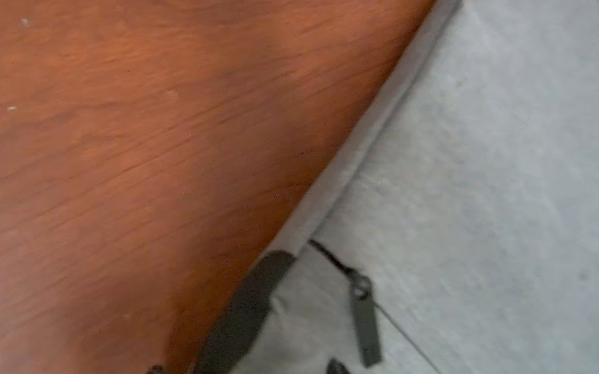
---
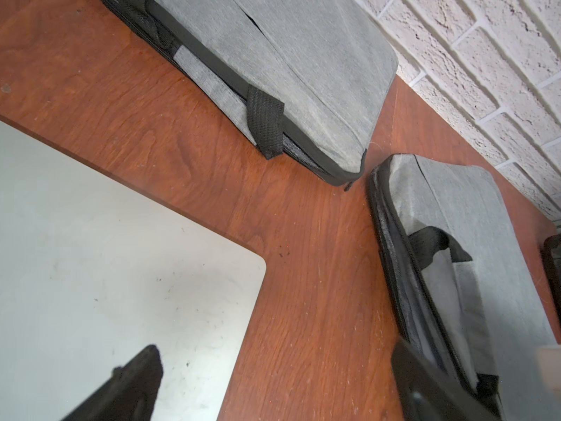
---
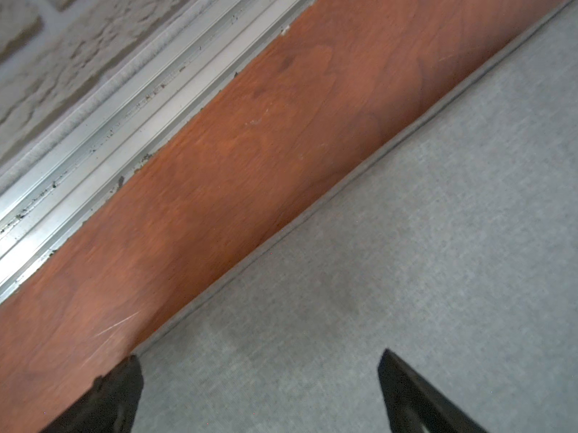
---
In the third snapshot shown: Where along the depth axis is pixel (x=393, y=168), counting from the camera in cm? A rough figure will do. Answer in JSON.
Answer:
{"result_cm": 13}
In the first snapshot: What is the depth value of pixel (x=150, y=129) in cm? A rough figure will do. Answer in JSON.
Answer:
{"result_cm": 12}
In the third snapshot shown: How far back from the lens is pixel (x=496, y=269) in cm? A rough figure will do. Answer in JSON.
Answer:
{"result_cm": 14}
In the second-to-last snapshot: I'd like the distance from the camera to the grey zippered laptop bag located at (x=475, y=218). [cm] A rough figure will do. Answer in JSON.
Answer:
{"result_cm": 34}
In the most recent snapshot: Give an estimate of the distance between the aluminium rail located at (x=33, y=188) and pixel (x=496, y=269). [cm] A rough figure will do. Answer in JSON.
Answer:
{"result_cm": 26}
